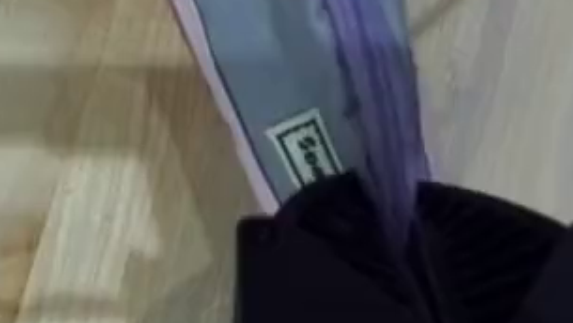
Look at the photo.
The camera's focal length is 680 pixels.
In camera coordinates, point (40, 111) has a depth of 0.250 m.
The camera is separated from point (179, 100) by 0.263 m.
Of point (436, 68) and point (27, 51), the one sitting further away is point (436, 68).
